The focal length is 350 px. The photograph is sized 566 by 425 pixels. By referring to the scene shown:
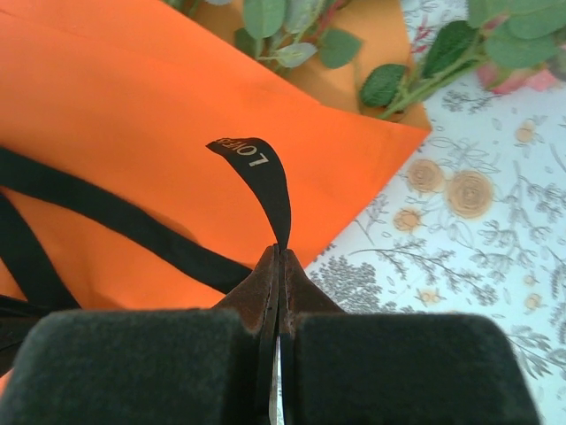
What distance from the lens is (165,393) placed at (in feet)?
0.098

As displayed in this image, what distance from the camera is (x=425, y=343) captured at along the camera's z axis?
3.2cm

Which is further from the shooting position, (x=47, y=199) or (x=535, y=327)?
(x=535, y=327)

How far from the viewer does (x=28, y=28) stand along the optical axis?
21.1 cm

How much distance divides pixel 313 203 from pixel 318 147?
40 mm

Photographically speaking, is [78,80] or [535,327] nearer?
[78,80]

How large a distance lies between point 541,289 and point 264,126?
0.268m

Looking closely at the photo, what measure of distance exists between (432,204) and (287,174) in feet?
0.423

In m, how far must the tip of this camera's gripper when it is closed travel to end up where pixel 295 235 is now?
0.105

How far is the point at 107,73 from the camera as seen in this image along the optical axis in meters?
0.229

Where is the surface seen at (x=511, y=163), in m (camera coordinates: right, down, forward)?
(0.188, -0.039, 0.285)

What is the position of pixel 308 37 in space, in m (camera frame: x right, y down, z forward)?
(0.017, -0.124, 0.247)

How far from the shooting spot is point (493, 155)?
28.5 cm

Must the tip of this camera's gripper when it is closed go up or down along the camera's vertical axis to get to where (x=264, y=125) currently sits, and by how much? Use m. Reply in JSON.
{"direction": "up", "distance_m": 0.079}

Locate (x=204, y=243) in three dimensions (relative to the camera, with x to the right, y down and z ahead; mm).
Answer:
(-58, 24, 253)

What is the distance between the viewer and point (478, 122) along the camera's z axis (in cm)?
28.3

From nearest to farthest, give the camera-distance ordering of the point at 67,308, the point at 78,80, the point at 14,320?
1. the point at 14,320
2. the point at 78,80
3. the point at 67,308

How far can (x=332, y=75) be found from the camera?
0.277 meters

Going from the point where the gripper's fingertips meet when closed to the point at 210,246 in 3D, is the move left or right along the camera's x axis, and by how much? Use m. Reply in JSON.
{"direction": "left", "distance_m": 0.053}

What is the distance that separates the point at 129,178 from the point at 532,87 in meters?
0.316

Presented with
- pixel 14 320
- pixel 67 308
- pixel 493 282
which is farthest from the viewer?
pixel 493 282

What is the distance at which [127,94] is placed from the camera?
234mm

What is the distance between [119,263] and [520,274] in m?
0.322

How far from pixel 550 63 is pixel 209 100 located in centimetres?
23.6

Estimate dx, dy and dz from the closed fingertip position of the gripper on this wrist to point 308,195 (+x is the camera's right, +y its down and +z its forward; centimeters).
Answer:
(1.8, -3.0, 10.0)

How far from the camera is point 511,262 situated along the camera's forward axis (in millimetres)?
290

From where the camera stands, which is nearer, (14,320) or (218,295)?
(14,320)
